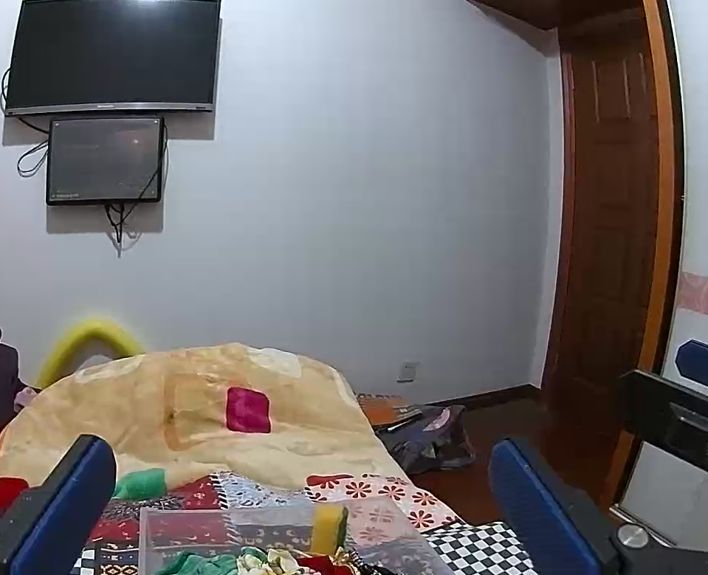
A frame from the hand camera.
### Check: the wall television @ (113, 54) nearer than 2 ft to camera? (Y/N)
N

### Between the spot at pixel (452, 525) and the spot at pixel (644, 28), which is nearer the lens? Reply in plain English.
The spot at pixel (452, 525) sits closer.

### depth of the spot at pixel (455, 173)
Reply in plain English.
Estimated at 6.4 ft.

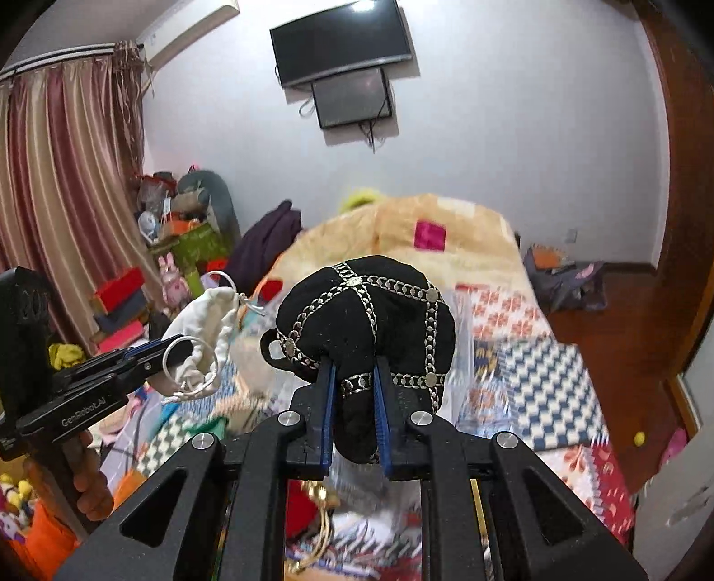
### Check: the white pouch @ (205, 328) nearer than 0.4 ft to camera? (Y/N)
N

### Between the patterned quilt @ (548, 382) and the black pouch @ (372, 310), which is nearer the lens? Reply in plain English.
The black pouch sits closer.

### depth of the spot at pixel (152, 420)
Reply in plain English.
Estimated at 1.5 ft.

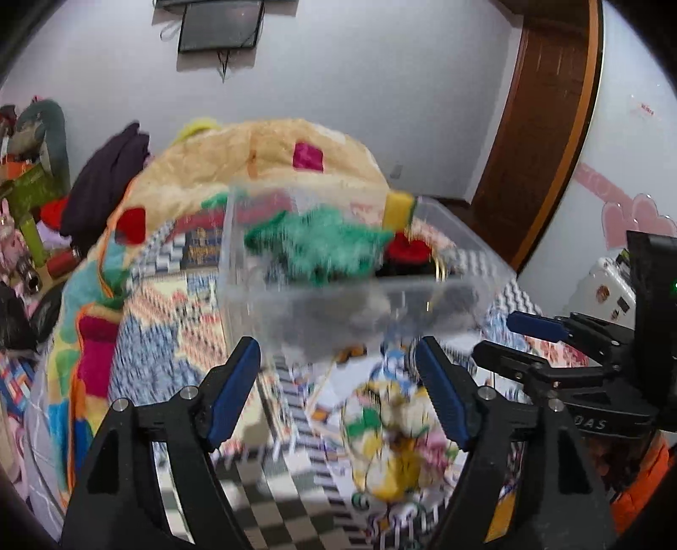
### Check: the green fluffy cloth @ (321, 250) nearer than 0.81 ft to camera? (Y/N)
Y

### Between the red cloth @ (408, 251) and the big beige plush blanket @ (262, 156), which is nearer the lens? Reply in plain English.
The red cloth sits closer.

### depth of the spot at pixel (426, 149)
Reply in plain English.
Estimated at 5.5 ft.

